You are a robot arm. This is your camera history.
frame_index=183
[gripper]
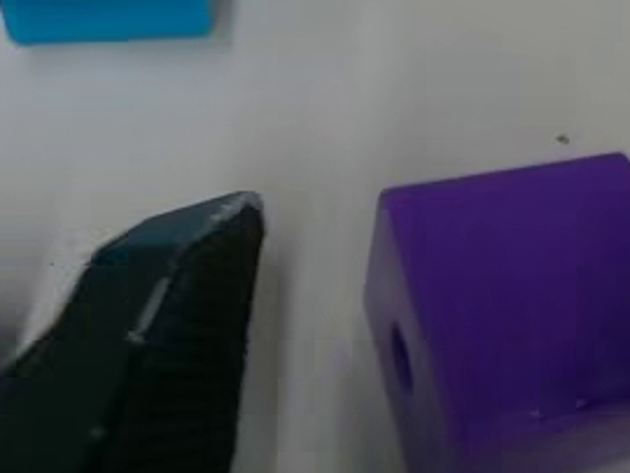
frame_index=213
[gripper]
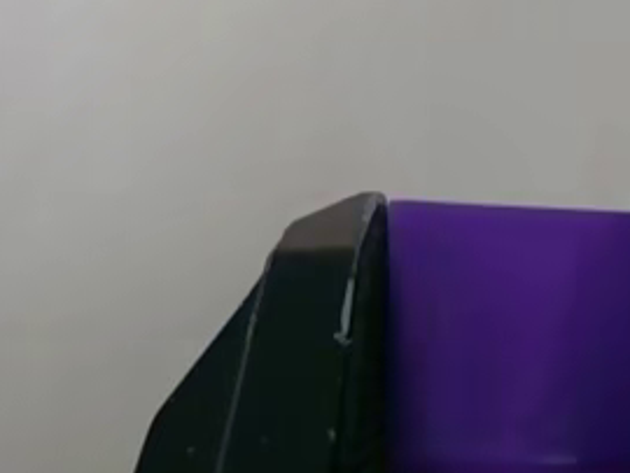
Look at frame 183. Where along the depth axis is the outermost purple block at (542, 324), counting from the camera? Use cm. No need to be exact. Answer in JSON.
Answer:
{"estimate_cm": 9}
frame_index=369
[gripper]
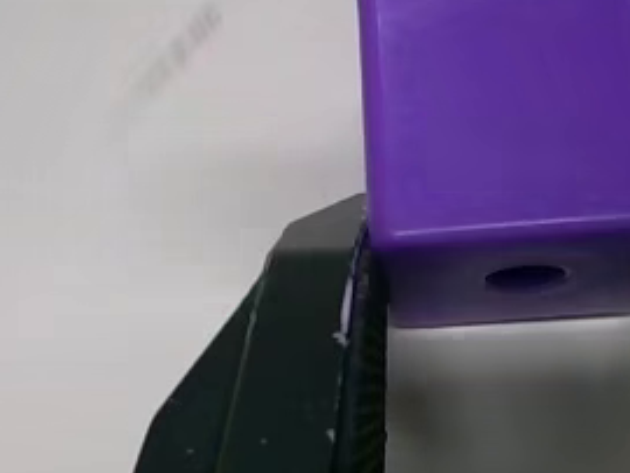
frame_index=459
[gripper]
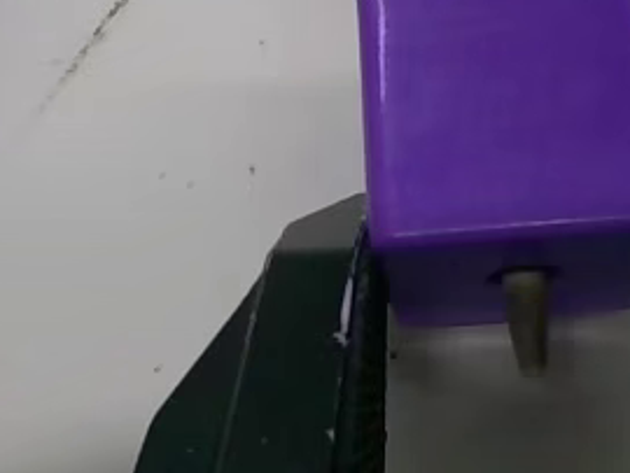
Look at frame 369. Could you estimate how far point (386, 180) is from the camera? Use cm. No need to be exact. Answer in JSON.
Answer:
{"estimate_cm": 8}
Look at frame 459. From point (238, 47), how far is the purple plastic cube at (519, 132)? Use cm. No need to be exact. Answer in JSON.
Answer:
{"estimate_cm": 5}
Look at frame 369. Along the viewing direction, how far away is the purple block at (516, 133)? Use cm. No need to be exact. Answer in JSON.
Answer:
{"estimate_cm": 8}
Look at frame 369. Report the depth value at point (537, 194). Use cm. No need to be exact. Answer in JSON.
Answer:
{"estimate_cm": 8}
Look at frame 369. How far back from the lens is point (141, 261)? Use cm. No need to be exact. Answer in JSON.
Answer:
{"estimate_cm": 11}
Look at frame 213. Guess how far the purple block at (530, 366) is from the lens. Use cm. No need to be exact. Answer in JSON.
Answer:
{"estimate_cm": 8}
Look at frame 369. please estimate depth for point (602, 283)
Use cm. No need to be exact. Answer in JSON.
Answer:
{"estimate_cm": 9}
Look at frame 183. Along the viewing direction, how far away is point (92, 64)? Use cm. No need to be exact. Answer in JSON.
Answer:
{"estimate_cm": 14}
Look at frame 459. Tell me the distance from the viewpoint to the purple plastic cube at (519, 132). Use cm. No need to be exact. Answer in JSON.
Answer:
{"estimate_cm": 8}
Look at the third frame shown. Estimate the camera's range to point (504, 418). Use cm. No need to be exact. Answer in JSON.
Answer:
{"estimate_cm": 9}
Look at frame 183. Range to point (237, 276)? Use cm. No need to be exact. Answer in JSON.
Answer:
{"estimate_cm": 10}
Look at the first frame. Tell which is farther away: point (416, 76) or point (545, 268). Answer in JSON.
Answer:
{"estimate": "point (416, 76)"}
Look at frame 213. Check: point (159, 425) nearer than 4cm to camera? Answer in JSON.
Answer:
{"estimate": false}
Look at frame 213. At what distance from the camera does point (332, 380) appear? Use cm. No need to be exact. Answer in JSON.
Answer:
{"estimate_cm": 7}
